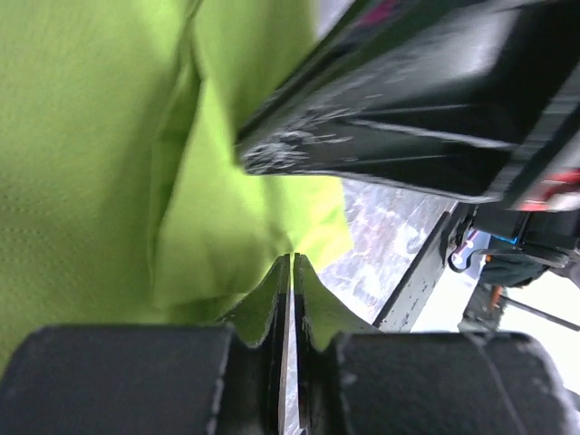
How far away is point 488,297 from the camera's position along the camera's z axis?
12.938ft

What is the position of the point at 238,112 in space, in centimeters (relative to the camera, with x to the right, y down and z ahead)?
(-1.9, -3.5, 11.7)

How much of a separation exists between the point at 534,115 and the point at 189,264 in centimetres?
10.2

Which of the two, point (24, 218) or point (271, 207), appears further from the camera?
point (271, 207)

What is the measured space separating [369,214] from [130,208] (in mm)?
166

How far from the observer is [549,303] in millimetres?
3711

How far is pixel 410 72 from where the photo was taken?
77 millimetres

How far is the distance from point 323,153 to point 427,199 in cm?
26.0

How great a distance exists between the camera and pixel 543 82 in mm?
75

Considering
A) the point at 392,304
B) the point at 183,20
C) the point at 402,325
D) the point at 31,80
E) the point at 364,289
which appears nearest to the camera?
the point at 31,80

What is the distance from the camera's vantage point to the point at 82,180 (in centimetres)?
8.7

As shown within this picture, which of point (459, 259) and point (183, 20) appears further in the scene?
point (459, 259)

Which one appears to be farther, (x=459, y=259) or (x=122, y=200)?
(x=459, y=259)

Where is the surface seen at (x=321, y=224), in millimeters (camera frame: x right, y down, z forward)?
(12, 2, 159)

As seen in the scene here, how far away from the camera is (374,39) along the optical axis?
82 mm

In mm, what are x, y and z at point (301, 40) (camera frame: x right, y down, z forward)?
(2, -66, 131)

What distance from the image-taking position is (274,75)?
0.412 feet

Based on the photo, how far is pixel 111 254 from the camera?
9.9 centimetres

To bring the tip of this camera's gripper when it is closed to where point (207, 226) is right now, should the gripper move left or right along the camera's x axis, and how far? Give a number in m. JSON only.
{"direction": "left", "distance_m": 0.026}

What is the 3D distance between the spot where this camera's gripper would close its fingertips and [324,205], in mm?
29

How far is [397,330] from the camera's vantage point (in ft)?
1.306

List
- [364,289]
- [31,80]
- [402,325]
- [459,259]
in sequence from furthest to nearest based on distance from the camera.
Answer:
[459,259] → [402,325] → [364,289] → [31,80]

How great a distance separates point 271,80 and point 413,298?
35.4 cm

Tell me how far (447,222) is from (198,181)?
386mm

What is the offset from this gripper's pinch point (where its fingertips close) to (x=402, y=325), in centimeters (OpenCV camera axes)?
(12.7, 10.6, 26.3)

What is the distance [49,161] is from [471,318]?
486.7 cm

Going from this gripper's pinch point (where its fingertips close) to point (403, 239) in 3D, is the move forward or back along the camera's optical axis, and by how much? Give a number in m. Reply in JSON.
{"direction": "forward", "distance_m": 0.166}
